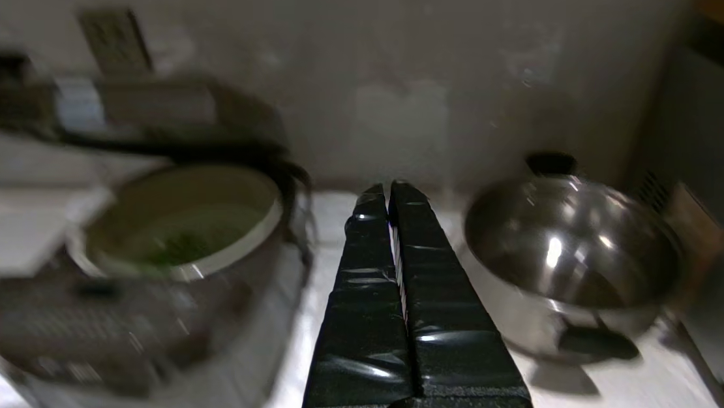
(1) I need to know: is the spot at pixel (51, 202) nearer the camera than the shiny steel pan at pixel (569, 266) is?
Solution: no
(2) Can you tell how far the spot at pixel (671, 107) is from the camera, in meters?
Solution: 0.529 meters
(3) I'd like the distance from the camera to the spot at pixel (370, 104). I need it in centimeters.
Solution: 64.8 centimeters
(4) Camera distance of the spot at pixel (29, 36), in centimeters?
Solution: 64.6 centimeters
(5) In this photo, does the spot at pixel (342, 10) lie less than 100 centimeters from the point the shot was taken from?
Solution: yes
